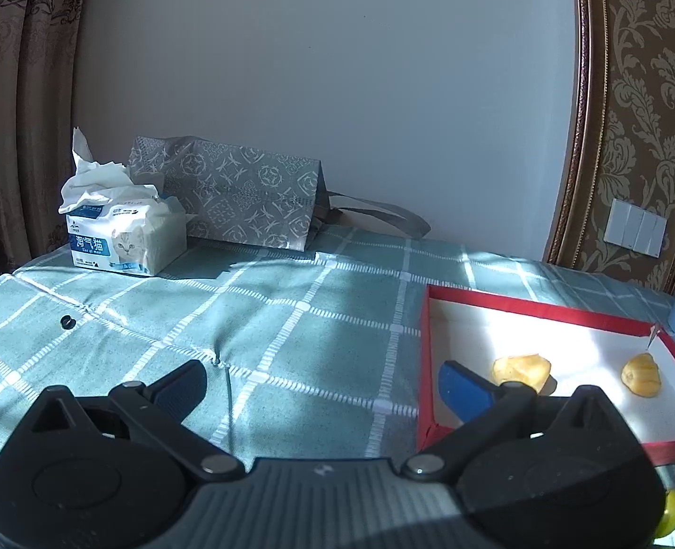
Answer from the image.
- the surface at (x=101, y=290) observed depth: 31.1 cm.
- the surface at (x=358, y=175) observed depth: 69.3 cm.
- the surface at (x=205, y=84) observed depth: 67.7 cm.
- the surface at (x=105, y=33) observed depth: 64.7 cm.
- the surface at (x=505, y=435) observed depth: 7.2 cm.
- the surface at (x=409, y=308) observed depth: 35.4 cm.
